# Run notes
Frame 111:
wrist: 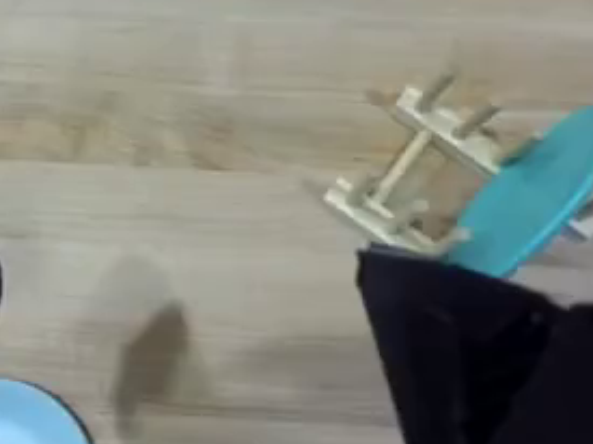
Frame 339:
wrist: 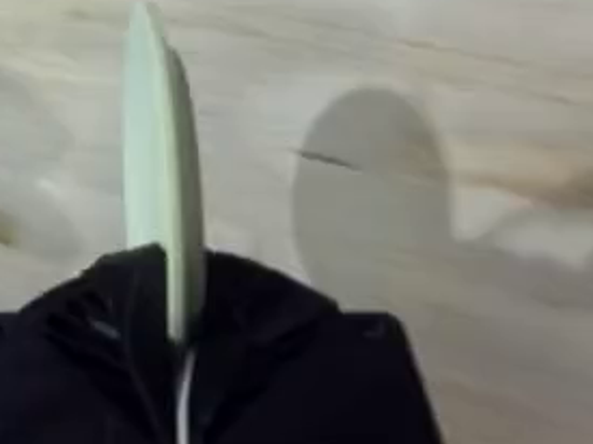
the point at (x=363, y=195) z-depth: 0.405 meters.
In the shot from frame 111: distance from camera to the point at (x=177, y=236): 0.438 meters.
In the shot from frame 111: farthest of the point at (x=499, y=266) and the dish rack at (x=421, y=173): The dish rack at (x=421, y=173).
